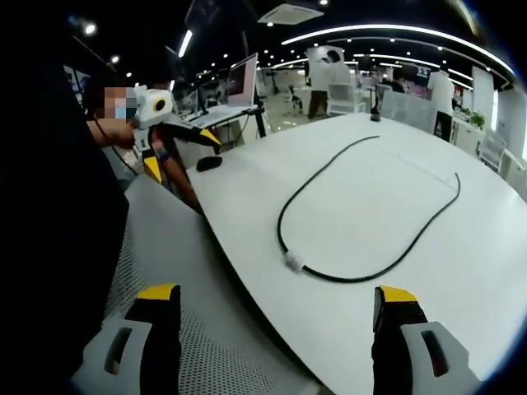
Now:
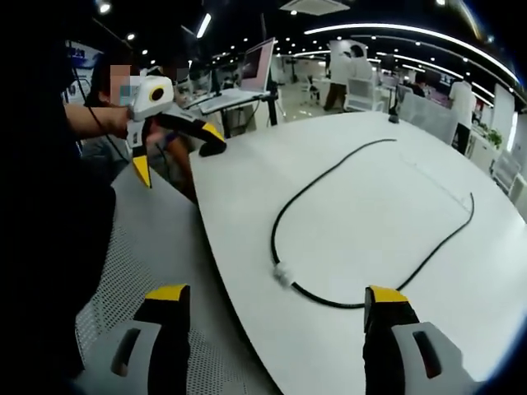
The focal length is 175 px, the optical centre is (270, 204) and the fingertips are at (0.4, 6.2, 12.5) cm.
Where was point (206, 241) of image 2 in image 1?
[216, 243]
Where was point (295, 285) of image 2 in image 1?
[305, 268]
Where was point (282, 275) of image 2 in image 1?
[292, 260]
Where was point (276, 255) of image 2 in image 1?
[284, 245]
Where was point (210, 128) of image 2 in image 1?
[207, 134]
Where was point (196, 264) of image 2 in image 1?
[208, 266]
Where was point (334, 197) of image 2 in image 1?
[329, 191]
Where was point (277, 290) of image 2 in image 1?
[290, 275]
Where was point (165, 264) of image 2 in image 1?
[181, 265]
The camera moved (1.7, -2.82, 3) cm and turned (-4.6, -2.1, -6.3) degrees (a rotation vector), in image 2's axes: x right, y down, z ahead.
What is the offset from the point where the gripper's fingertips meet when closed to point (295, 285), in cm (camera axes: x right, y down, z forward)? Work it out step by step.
Match in image 1: (305, 268)
Lens distortion: too large to triangulate
Depth ~ 21.0 cm
Right of the camera ~ 3.2 cm
Down from the camera ~ 10.8 cm
From the fingertips = (right, down, depth) - fingertips = (3.2, 10.8, 21.0) - (0.4, 6.2, 12.5) = (2.8, 4.6, 8.5) cm
Between the fingers? no
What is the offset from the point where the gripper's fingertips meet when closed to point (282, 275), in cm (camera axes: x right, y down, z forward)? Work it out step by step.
Match in image 1: (292, 260)
Lens distortion: small
Without the rotation = (292, 260) rotated by (4.6, 2.1, 6.3) degrees = (293, 247)
Parallax in y = 247 - 275 = -28 px
Pixels from centre = 247 - 204 = 43 px
Depth = (focal length * move down - pixels from centre * move ahead) / parallax = (175 * (-2.82) - 43 * 3) / (-28) = (-493.5 - 129) / (-28) = -622.5 / (-28) = 22.2 cm
Right of the camera ~ 1.6 cm
Down from the camera ~ 9.6 cm
From the fingertips = (right, down, depth) - fingertips = (1.6, 9.6, 22.2) - (0.4, 6.2, 12.5) = (1.2, 3.4, 9.7) cm
Between the fingers? no
